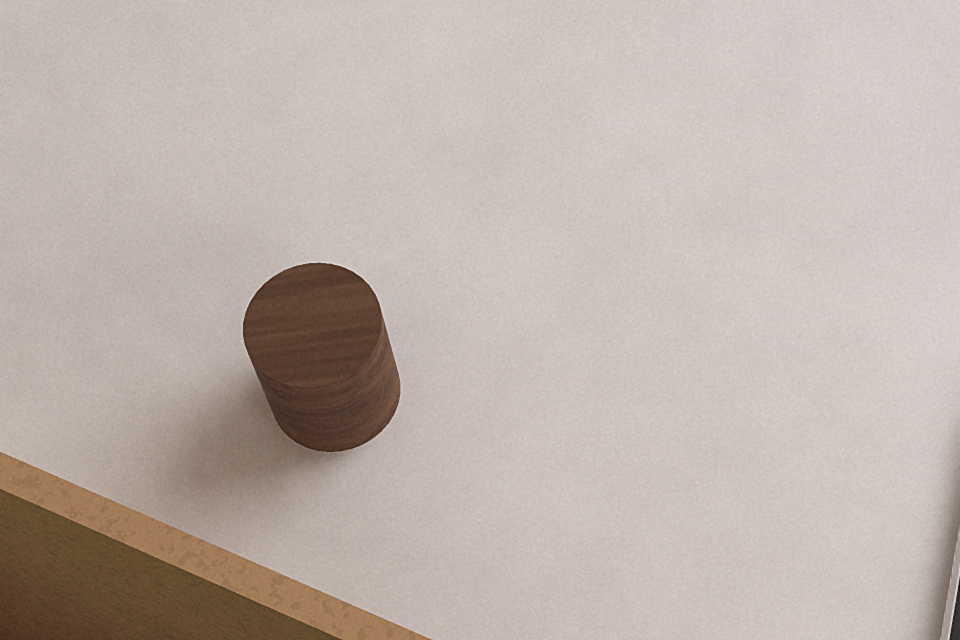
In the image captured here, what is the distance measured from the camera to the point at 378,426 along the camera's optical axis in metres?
0.59

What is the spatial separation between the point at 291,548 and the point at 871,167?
0.698 ft

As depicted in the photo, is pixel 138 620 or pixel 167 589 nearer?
pixel 167 589

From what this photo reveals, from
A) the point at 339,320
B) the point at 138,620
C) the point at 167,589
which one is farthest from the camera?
the point at 339,320

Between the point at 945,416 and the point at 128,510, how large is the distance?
27.2cm

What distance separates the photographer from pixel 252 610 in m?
0.40

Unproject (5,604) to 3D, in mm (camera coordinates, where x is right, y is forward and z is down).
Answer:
(-122, 520, 73)

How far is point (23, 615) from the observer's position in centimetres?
52.2

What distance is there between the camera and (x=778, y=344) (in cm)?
60.0

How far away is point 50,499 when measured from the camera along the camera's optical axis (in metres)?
0.41

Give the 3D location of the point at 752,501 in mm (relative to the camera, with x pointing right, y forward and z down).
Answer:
(78, 577, 52)

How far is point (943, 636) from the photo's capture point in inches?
21.54

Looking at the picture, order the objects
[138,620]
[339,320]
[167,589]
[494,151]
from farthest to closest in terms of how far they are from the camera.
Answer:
[494,151], [339,320], [138,620], [167,589]

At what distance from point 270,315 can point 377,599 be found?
86mm

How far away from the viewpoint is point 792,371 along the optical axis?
59.5 centimetres

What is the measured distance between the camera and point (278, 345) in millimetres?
564

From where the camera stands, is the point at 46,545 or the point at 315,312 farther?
the point at 315,312

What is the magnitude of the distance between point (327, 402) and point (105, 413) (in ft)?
0.27

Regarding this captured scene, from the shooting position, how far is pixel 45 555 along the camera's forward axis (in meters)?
0.45

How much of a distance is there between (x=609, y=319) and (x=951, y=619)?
13.5cm

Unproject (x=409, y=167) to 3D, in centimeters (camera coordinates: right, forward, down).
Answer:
(-2.2, 64.0, -4.8)

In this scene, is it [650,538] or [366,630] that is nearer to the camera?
[366,630]

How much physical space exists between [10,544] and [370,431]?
6.22 inches
